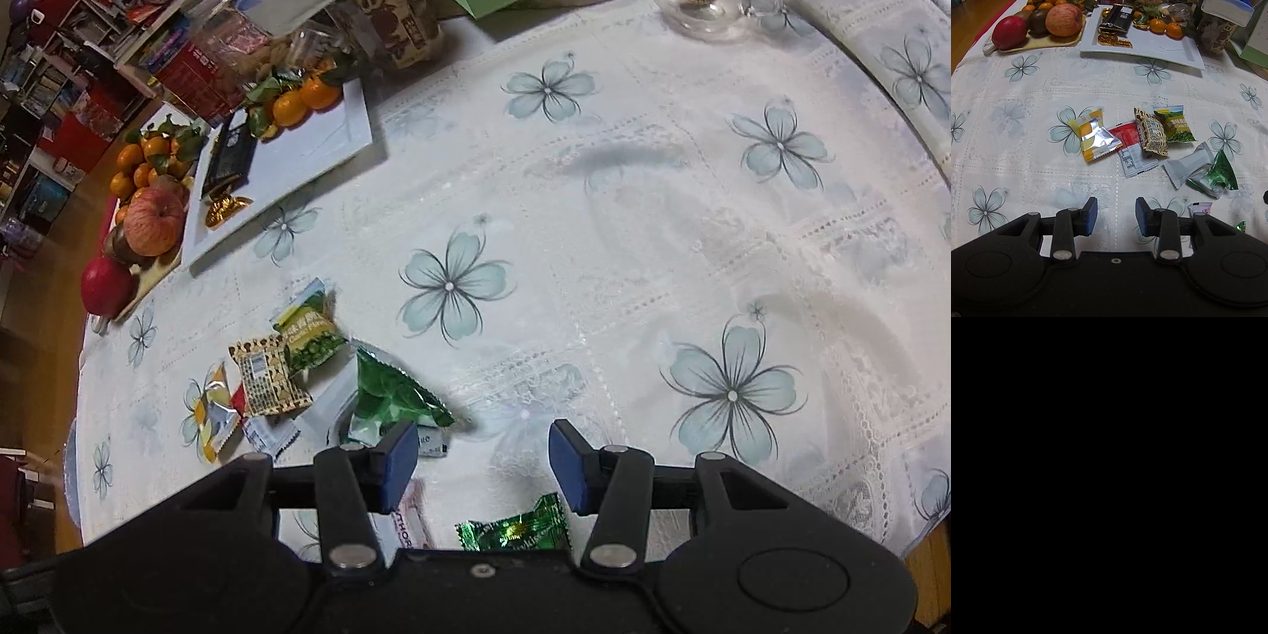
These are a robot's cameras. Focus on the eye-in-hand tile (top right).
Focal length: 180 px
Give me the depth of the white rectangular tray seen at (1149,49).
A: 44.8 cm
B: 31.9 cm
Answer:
B
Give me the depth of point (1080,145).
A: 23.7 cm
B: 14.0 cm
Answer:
A
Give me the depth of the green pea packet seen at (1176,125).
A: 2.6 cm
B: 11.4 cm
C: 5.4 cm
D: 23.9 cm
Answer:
D
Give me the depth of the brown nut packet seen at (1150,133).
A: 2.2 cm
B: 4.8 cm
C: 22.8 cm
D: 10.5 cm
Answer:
C
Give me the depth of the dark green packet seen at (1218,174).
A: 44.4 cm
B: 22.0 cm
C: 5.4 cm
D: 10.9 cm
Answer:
B
